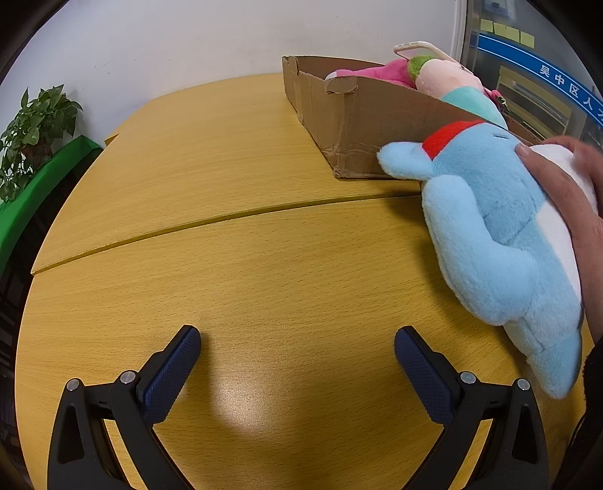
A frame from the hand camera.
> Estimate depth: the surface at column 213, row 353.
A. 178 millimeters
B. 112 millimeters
B.
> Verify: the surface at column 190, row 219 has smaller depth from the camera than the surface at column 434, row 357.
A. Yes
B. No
B.
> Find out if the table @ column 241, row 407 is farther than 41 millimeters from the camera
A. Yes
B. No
A.
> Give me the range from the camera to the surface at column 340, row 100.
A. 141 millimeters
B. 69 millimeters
A.
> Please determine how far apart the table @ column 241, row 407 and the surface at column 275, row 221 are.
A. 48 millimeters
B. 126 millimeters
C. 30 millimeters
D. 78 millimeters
B.
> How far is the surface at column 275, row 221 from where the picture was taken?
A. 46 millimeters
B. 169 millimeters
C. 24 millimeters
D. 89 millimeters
B.
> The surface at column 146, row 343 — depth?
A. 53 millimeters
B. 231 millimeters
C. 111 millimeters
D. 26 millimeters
C.
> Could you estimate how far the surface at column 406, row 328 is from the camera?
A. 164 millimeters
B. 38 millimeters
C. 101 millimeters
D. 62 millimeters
C.
